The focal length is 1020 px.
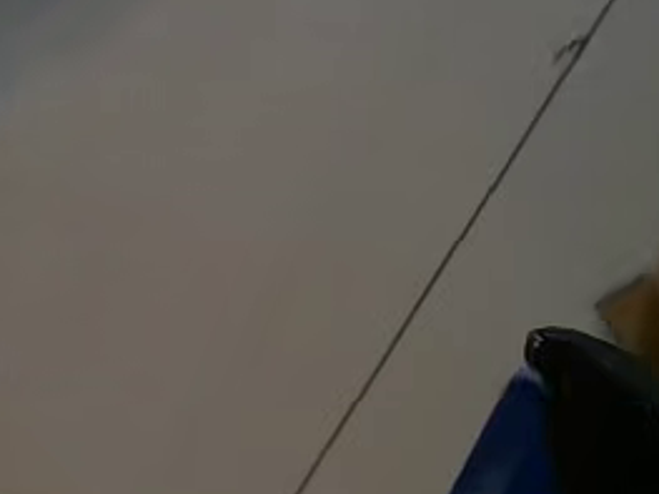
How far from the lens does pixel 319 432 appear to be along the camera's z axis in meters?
0.703

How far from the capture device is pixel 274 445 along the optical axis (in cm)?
69.9

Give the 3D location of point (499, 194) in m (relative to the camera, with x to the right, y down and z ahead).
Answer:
(0.109, -0.035, 0.687)

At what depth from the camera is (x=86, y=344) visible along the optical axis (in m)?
0.642

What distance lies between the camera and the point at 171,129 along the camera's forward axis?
24.20 inches

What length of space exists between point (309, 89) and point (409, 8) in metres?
0.079

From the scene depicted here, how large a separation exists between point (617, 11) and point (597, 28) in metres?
0.016

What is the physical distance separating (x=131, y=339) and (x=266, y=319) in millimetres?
89

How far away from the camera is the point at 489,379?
2.376 feet

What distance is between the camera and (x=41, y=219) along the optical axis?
1.996 feet

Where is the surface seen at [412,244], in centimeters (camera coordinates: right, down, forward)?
(5.2, -0.2, 68.2)

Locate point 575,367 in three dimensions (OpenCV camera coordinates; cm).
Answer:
(2.4, 1.2, 10.9)

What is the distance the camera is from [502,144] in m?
0.676

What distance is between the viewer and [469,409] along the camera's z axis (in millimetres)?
727

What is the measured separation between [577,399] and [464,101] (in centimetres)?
56.6

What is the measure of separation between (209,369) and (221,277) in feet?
0.216

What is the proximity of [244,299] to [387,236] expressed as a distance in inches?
4.00

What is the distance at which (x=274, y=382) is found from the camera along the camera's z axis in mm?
686
